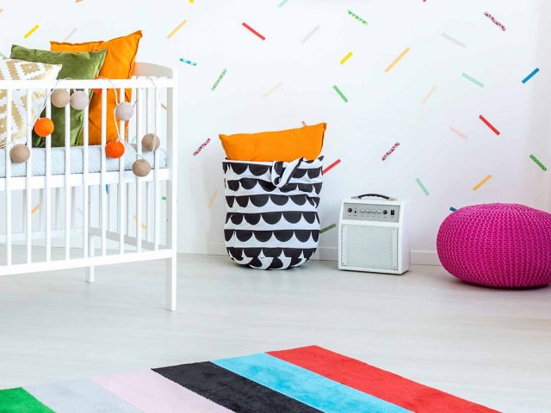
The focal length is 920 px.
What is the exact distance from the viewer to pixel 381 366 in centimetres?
217

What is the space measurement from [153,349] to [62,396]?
420 mm

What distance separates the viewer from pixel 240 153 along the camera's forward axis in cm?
357

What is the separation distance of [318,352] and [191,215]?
67.3 inches

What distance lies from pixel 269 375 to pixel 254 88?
192cm

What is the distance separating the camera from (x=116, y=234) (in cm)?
298

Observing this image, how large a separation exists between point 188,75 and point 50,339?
1694 millimetres

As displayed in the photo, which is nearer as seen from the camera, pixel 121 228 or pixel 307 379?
pixel 307 379

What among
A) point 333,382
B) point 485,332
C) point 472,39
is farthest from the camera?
point 472,39

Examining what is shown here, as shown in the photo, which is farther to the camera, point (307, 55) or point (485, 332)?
point (307, 55)

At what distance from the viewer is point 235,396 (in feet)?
6.30

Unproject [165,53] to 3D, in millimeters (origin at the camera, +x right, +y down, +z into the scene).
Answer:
(-458, -637, 3859)

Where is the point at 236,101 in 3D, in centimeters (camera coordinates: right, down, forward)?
(-16, -43, 380)

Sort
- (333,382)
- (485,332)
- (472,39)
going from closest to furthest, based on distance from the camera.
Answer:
(333,382) → (485,332) → (472,39)

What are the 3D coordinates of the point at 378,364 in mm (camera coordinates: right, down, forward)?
(245, 376, 2191)

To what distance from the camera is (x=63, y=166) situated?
2.54 metres

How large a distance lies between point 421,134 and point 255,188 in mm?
700

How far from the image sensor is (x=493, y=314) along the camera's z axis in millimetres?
2748

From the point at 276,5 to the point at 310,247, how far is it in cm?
99

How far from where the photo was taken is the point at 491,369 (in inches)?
84.7

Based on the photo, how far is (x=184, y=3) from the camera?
3812 mm

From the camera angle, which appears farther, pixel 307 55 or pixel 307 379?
pixel 307 55

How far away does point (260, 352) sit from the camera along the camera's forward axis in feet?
7.48
